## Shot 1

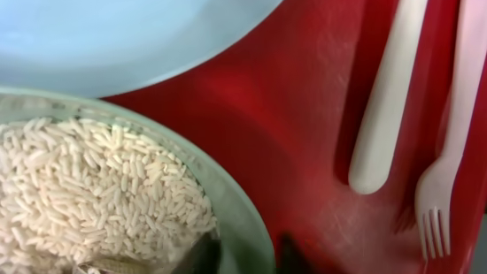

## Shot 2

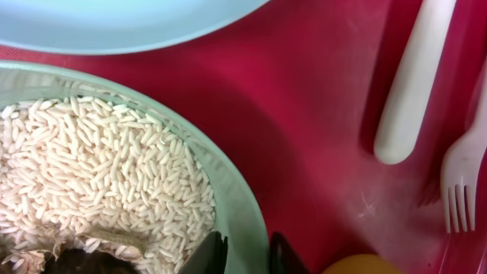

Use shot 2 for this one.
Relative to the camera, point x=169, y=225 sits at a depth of one hundred ten millimetres.
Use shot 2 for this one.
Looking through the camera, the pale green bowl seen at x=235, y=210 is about ninety-eight millimetres away.
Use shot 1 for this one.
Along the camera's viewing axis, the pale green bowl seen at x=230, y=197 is ninety-four millimetres out.
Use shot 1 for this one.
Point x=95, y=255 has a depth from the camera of ninety-three millimetres.
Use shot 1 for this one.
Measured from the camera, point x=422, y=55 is one hundred thirty-one millimetres away.
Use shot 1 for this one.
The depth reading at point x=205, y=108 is one hundred eight millimetres.
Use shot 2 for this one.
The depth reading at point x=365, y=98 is one hundred twenty-four millimetres.
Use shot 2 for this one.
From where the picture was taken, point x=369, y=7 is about one hundred thirteen millimetres away.
